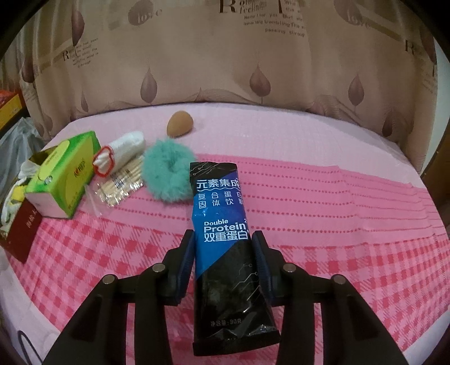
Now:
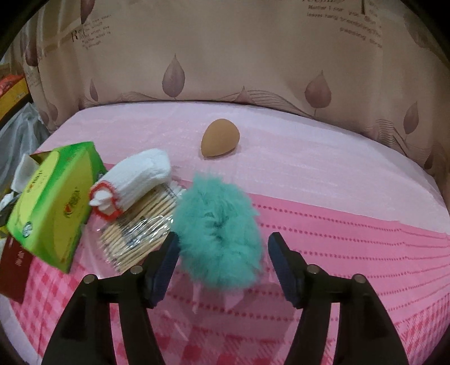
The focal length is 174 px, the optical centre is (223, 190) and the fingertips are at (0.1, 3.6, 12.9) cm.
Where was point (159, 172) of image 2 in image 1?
[137, 140]
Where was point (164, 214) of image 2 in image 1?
[140, 166]
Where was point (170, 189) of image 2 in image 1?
[145, 153]
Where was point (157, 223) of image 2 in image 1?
[136, 172]
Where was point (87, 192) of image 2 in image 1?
[90, 160]
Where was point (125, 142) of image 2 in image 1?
[113, 136]
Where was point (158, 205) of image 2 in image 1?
[137, 163]
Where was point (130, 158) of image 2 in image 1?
[119, 138]
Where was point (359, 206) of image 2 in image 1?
[293, 156]
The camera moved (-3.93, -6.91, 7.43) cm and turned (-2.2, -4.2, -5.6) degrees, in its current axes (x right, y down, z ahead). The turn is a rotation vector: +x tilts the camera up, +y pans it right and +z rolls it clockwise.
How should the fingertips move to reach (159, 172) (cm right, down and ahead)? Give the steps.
Same point in image 1: (137, 140)
Lens distortion: too large to triangulate
Depth ≈ 13.5 cm
Right of the camera ≈ -5.2 cm
Down from the camera ≈ -1.5 cm
Offset = (right, down, depth) - fingertips = (-5.2, -1.5, 13.5) - (0.1, 3.6, 12.9) = (-5.3, -5.1, 0.6) cm
Would closing now pinch that exact spot? no
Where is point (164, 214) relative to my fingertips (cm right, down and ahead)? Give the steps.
Same point in image 1: (140, 166)
Lens distortion: too large to triangulate
Depth ≈ 14.1 cm
Right of the camera ≈ -5.1 cm
Down from the camera ≈ 2.1 cm
Offset = (right, down, depth) - fingertips = (-5.1, 2.1, 14.1) - (0.1, 3.6, 12.9) = (-5.2, -1.5, 1.2) cm
Would closing now pinch that exact spot? no
